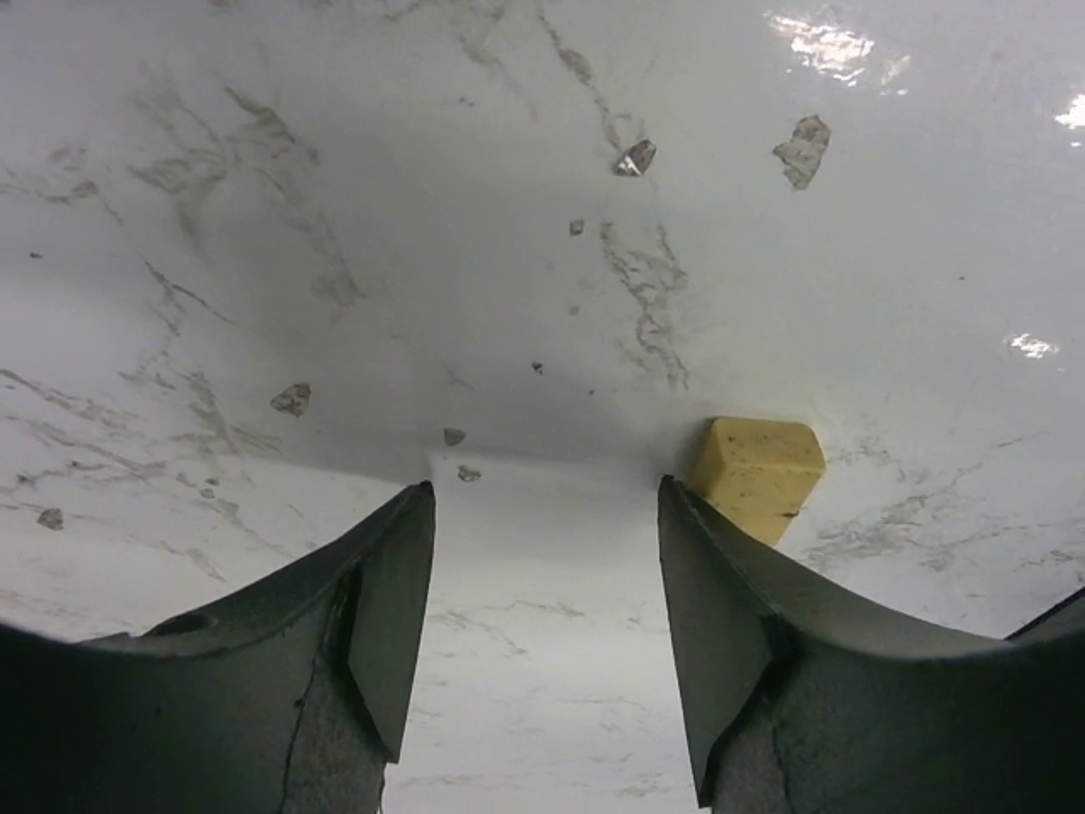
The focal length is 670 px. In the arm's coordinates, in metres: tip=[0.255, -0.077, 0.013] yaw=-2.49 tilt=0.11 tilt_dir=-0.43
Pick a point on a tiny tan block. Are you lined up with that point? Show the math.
Tiny tan block: pixel (758, 467)
Spot straight below the gripper: (546, 475)
Offset right in the image ≈ 0.042 m
Offset up in the image ≈ 0.018 m
Image right, in the arm's axes = (cos(yaw), sin(yaw)) = (cos(-2.49), sin(-2.49)) = (-0.795, -0.606)
Image up, in the arm's axes = (-sin(yaw), cos(yaw)) = (0.606, -0.795)
Move = offset right × image right + offset up × image up = 0.042 × (-0.795, -0.606) + 0.018 × (0.606, -0.795) = (-0.022, -0.040) m
Target = tip + move = (0.255, -0.077) + (-0.022, -0.040) = (0.233, -0.117) m
Length of the move = √((-0.022)² + (-0.040)²) = 0.046 m
Lined up (within 0.02 m)? 0.046 ≥ 0.02, so no
